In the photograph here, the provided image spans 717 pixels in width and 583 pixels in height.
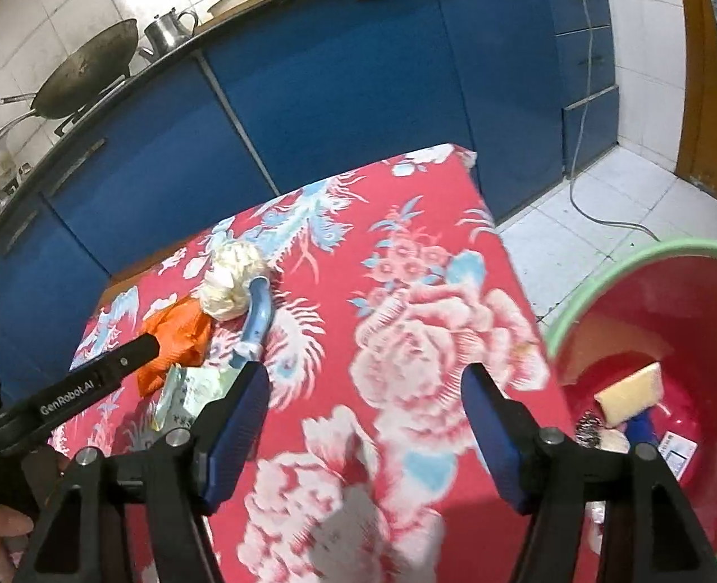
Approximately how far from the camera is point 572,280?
2.573 feet

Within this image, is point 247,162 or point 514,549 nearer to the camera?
point 514,549

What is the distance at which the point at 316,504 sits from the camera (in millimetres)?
165

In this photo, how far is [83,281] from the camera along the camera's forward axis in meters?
0.538

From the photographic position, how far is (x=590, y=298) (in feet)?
0.704

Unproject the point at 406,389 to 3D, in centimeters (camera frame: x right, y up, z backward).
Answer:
(2.7, -5.6, -19.2)

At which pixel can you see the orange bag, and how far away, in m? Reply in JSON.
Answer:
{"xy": [173, 344], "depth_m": 0.252}

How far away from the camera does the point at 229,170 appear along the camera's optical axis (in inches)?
22.45

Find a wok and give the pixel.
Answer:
[83,69]

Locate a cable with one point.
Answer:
(572, 179)

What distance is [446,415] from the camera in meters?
0.174

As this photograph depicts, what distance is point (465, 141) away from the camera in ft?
2.428

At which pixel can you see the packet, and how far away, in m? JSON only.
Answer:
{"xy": [190, 392], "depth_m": 0.218}

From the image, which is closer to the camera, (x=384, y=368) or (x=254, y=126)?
(x=384, y=368)

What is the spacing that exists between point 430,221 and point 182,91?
0.477 metres

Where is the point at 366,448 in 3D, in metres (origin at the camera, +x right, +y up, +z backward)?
(0.004, -0.087, -0.178)

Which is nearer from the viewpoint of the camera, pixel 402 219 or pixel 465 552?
pixel 465 552

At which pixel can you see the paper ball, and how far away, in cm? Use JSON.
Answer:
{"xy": [232, 283], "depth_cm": 25.7}

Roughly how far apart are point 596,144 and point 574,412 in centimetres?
107.7

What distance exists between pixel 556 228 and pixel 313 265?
889 mm

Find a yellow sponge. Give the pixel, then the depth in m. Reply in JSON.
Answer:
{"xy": [631, 398], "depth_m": 0.300}

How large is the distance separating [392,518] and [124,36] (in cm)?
89.6

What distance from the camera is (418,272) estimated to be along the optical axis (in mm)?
245
